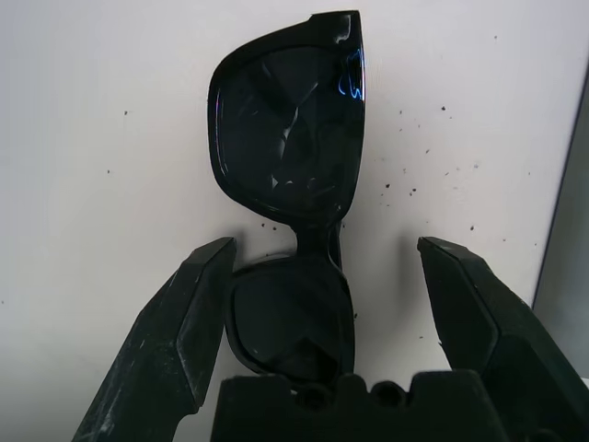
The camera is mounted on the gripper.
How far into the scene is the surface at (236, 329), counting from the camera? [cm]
13.6 centimeters.
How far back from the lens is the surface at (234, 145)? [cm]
11.8 centimeters.
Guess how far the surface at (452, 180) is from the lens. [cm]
13.3 centimeters.
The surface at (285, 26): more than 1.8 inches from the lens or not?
Yes.
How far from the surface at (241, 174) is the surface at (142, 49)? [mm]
48 millimeters.
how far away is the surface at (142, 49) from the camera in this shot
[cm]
10.8 centimeters.
